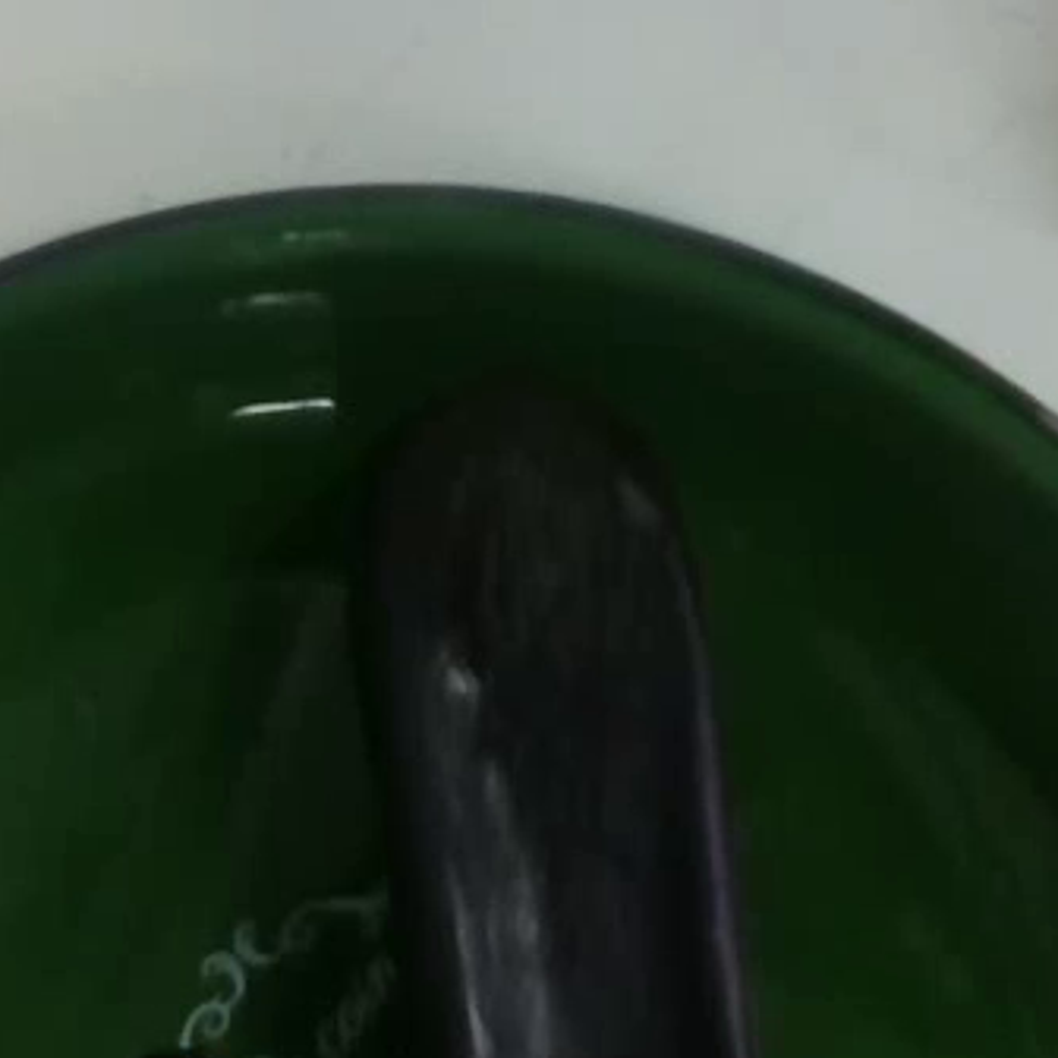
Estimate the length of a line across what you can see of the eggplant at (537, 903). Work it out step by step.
Real size ~ 3.5 cm
Edge pixels: (395, 920), (726, 882)
Size in pixels = sqrt((726 - 395)**2 + (920 - 882)**2) = 333 px
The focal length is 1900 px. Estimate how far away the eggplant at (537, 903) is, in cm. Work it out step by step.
Distance from the camera = focal length * real size / size in pixels = 1900 * 3.5 / 333 = 20.0 cm
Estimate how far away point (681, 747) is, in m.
0.20
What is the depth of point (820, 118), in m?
0.26
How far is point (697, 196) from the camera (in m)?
0.26
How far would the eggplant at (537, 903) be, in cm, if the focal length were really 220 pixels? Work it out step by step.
Distance from the camera = focal length * real size / size in pixels = 220 * 3.5 / 333 = 2.3 cm
